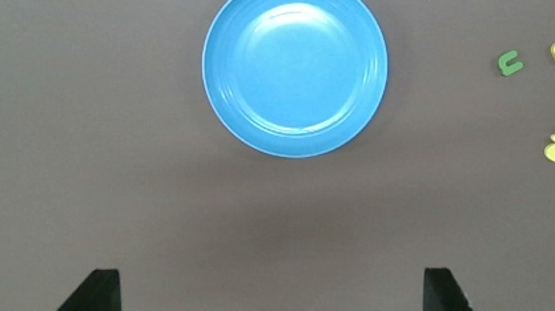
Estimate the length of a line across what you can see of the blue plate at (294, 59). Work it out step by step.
Physical span ≈ 19.6 cm
Opposite edges: (202, 65), (386, 65)
Span in pixels = 386 − 202 = 184 px
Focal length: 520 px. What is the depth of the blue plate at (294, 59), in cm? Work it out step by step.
Depth = focal length × physical span / span in pixels = 520 × 19.6 / 184 = 55.4 cm
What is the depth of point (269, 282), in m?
0.602
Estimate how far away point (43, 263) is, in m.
0.598
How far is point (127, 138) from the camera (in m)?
0.583
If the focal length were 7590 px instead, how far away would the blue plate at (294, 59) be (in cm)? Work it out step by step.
Depth = focal length × physical span / span in pixels = 7590 × 19.6 / 184 = 808.5 cm
